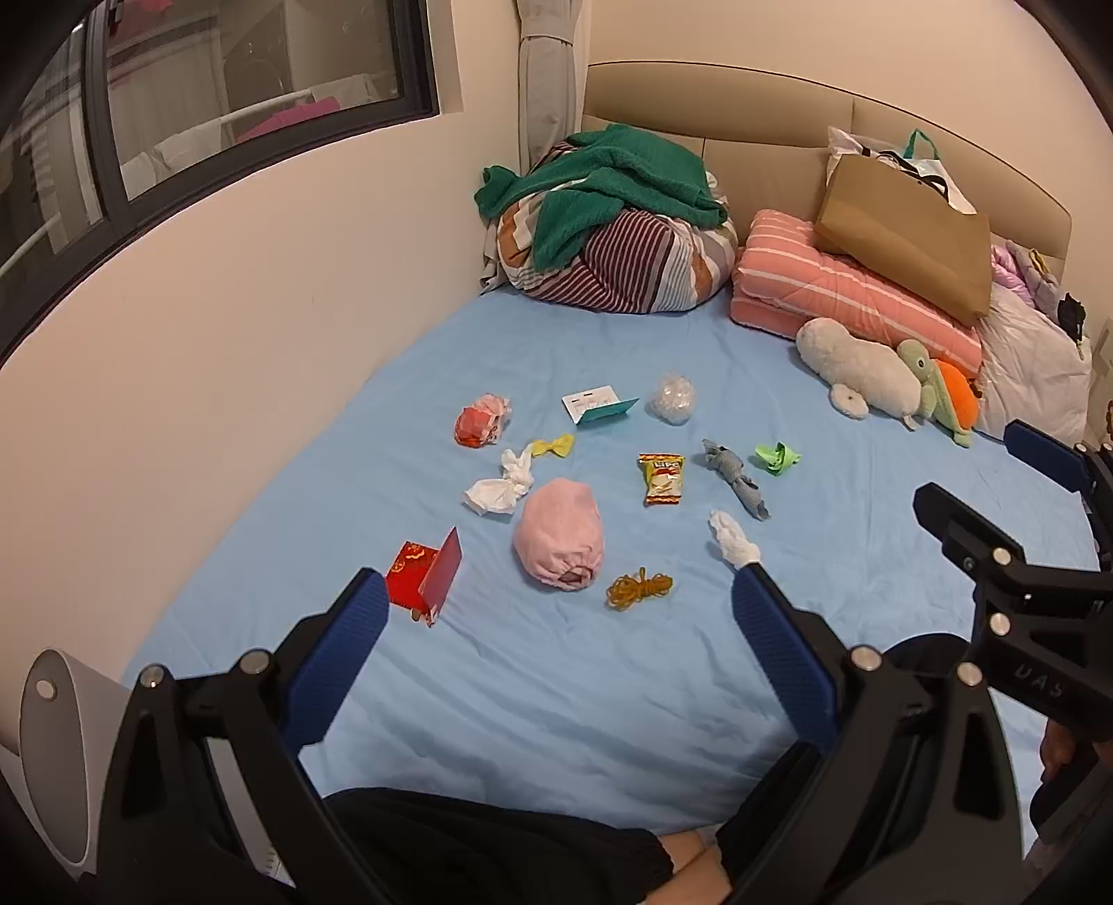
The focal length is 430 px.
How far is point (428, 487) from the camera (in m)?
0.593
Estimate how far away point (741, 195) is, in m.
0.910
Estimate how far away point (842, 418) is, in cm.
62.2
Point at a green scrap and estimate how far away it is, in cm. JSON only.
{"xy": [776, 459], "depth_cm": 53.8}
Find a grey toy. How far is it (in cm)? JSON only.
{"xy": [733, 477], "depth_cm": 54.2}
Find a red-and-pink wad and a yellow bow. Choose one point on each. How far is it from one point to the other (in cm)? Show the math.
Red-and-pink wad: pixel (481, 421), depth ≈ 63.2 cm
Yellow bow: pixel (552, 445), depth ≈ 63.0 cm
Difference across the image ≈ 11.3 cm
Depth difference = 63.2 - 63.0 = 0.2 cm
Straight-line distance = sqrt(difference across the image^2 + depth difference^2) = sqrt(11.3^2 + 0.2^2) = 11.3 cm
